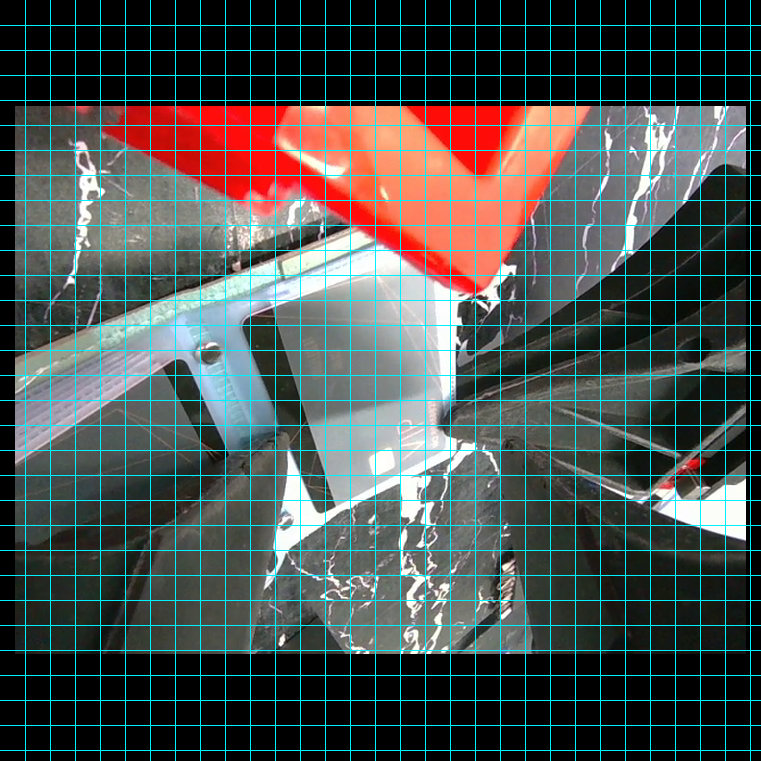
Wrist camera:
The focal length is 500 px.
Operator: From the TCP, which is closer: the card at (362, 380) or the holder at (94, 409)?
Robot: the card
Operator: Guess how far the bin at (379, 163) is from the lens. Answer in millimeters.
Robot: 40 millimeters
